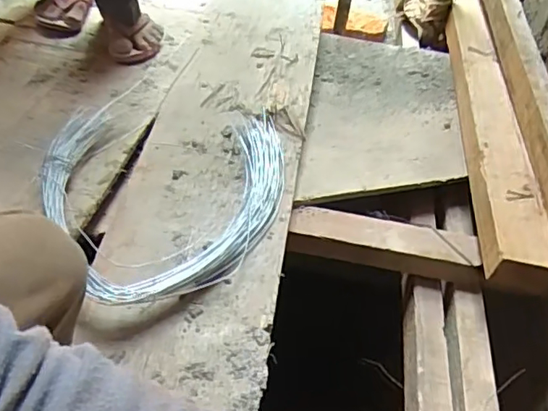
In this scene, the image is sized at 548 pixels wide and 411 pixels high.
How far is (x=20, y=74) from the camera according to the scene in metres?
1.052

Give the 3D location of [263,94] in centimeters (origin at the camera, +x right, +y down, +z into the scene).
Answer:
(-1.9, -19.1, 96.7)

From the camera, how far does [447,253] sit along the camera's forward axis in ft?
2.722

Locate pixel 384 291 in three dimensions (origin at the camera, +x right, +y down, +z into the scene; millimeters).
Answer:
(350, 273, 1787)

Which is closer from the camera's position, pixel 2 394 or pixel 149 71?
pixel 2 394

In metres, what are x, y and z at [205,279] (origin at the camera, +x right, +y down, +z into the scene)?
(-0.085, 0.092, 0.698)

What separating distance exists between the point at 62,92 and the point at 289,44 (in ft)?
1.392

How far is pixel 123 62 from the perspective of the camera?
1081 mm

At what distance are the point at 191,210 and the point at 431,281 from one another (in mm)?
376

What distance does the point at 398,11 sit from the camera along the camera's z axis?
145.7 centimetres

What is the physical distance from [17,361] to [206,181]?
637 mm

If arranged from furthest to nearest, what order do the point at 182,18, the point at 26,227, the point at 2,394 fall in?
1. the point at 182,18
2. the point at 26,227
3. the point at 2,394

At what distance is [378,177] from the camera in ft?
3.017

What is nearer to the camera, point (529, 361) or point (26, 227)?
point (26, 227)

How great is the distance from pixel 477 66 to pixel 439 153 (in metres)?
0.261

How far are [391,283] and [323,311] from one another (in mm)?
293

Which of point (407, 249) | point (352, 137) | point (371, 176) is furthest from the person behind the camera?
point (352, 137)

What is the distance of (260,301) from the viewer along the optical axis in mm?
709

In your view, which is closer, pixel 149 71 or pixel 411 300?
pixel 411 300

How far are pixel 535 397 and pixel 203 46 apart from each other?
2.742 feet

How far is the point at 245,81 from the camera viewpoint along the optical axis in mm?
1028

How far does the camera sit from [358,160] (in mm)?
936

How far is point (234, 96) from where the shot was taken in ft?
3.158
